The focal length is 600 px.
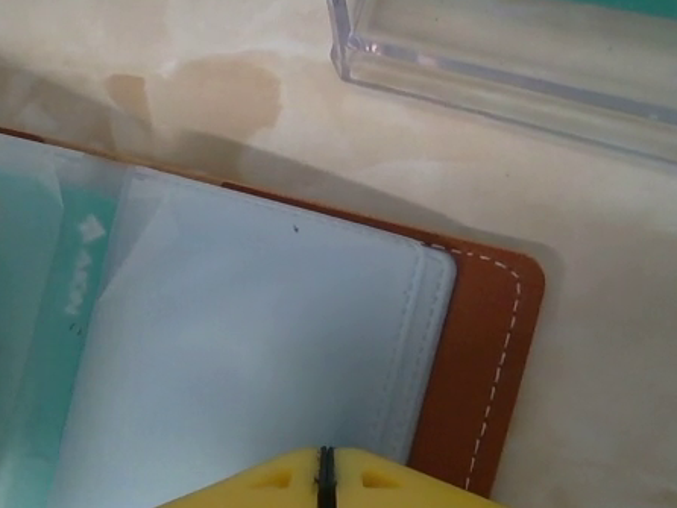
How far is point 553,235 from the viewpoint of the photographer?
0.097 metres

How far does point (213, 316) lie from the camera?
9.4 cm

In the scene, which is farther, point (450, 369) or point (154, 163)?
point (154, 163)

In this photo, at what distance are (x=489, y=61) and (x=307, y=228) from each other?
4.3 centimetres

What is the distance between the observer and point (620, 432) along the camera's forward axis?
0.303 feet

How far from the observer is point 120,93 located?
0.123 m

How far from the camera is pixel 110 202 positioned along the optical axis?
0.101 meters

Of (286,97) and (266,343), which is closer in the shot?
(266,343)

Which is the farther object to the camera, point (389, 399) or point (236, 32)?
point (236, 32)

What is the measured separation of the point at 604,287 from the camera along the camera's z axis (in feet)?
0.311

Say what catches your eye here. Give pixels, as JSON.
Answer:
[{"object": "clear box", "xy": [524, 65]}]

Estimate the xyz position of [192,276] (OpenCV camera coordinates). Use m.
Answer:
(-0.024, 0.004, 0.095)

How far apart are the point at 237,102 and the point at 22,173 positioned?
0.041 meters

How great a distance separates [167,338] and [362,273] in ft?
0.110

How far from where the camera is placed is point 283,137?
11.2 cm

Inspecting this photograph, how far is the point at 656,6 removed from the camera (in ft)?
0.304

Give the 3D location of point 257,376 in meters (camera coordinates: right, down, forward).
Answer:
(-0.013, 0.019, 0.092)

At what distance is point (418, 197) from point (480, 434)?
4.0 centimetres
